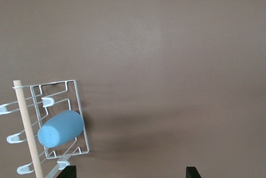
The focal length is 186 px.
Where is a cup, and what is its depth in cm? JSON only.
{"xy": [60, 130], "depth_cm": 42.1}
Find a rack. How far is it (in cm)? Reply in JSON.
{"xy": [79, 108], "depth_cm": 55.6}
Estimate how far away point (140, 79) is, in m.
0.556
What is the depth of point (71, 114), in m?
0.494
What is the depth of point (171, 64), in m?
0.553
